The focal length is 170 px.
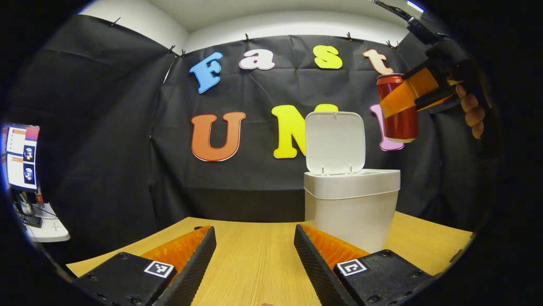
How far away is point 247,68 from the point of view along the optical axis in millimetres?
865

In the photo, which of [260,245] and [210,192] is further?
[210,192]

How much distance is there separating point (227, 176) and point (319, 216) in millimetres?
554

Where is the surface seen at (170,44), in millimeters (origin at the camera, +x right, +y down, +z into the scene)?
(-690, -900, 775)

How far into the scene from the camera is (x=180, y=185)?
0.721 m

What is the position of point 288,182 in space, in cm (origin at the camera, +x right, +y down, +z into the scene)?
(7.6, 14.7, 72.3)

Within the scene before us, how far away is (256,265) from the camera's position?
0.327 meters

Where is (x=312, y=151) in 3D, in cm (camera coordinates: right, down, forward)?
(11.2, -0.5, 44.1)

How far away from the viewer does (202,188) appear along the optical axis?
72.1 cm

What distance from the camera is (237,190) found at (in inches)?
28.28

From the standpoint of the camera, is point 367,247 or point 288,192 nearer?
point 367,247

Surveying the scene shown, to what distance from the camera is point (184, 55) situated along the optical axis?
88.1 centimetres

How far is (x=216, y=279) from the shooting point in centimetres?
25.0

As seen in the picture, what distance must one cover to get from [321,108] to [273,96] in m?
0.257

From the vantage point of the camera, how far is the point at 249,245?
446mm

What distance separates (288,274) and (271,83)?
93.5 cm

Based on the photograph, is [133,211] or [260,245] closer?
[260,245]

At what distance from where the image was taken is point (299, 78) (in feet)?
2.812

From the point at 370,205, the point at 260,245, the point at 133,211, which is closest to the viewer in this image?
the point at 370,205

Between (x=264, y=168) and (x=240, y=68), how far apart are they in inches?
27.01

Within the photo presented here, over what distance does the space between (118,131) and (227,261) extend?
2.556 ft

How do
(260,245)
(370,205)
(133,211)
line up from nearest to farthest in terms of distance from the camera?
(370,205) < (260,245) < (133,211)

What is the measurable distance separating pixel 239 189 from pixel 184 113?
0.554 m
